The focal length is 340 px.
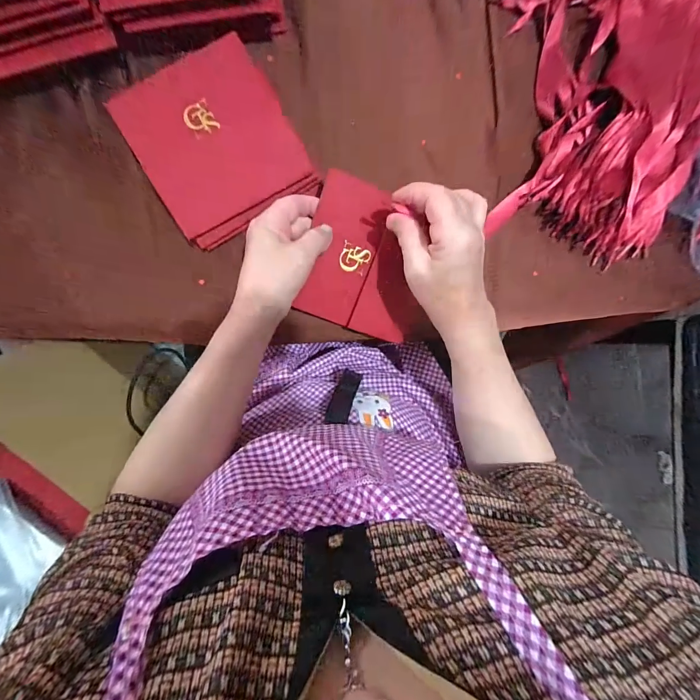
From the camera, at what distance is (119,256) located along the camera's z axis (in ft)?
1.20

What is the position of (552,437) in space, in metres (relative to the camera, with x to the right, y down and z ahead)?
(0.572, 0.246, 0.951)

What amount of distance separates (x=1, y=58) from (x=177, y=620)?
459mm

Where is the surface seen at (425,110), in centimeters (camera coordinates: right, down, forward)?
(8.2, -26.0, 36.7)

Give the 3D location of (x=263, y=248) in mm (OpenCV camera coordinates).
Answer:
(-72, -84, 280)

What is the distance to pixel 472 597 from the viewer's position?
17.3cm

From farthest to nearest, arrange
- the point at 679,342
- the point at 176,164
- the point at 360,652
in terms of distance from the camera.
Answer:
1. the point at 679,342
2. the point at 176,164
3. the point at 360,652

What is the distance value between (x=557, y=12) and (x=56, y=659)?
65.5 centimetres

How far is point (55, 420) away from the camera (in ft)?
2.37

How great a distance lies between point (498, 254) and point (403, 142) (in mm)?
165

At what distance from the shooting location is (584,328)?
0.64 meters

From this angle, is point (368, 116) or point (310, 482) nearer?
point (310, 482)

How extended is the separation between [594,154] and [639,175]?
5.3 centimetres

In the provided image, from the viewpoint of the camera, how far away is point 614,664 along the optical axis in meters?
0.15

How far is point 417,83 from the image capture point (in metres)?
0.37

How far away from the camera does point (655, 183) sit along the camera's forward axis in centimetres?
36.8

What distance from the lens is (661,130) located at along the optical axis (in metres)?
0.34

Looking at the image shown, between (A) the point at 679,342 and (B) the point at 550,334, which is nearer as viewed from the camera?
(A) the point at 679,342

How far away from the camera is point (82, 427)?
776 mm

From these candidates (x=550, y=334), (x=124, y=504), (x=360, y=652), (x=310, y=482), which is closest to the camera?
(x=360, y=652)

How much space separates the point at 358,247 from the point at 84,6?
0.31 metres

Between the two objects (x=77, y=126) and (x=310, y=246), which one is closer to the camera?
(x=310, y=246)

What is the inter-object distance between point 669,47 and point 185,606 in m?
0.64
